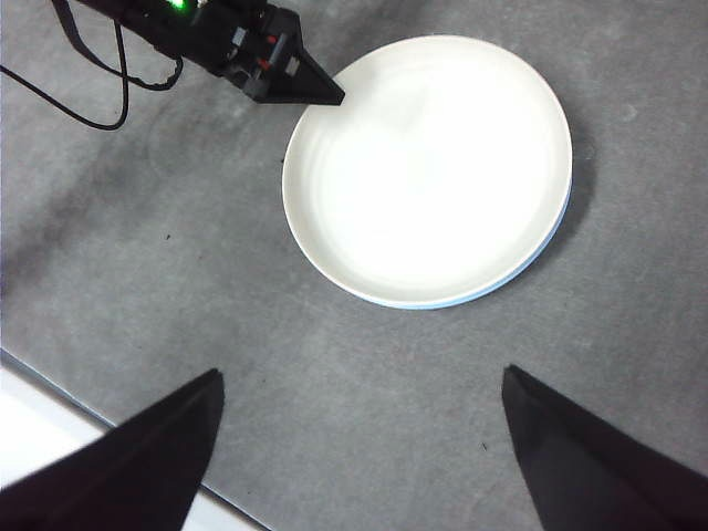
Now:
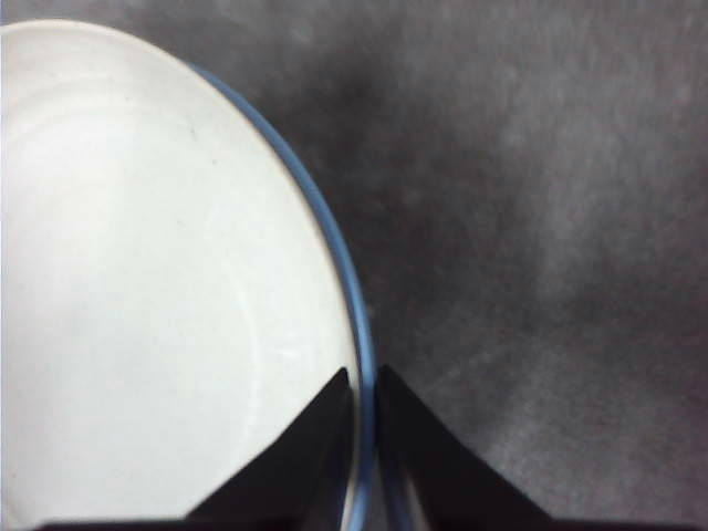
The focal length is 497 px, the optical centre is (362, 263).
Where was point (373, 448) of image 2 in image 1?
on the gripper
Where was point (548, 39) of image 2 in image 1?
[450, 25]
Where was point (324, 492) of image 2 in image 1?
on the gripper
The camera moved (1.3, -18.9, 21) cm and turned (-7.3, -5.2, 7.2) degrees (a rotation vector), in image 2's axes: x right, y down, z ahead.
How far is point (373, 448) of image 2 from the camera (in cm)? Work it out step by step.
In image 1: it moves with the camera, so can't triangulate
Depth ≈ 11.0 cm
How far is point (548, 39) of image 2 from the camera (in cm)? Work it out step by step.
In image 1: (450, 25)
Lens distortion: small
Corrected for the turn = (450, 25) rotated by (7.3, 5.2, -7.2) degrees = (468, -77)
Shift in y = -77 - 39 = -116 px
Pixels from centre = -77 - 263 = -340 px
Depth = (focal length * move down - pixels from centre * move ahead) / shift = (497 * (-18.9) - (-340) * 21) / (-116) = (-9393.3 - (-7140)) / (-116) = -2253.3 / (-116) = 19.4 cm
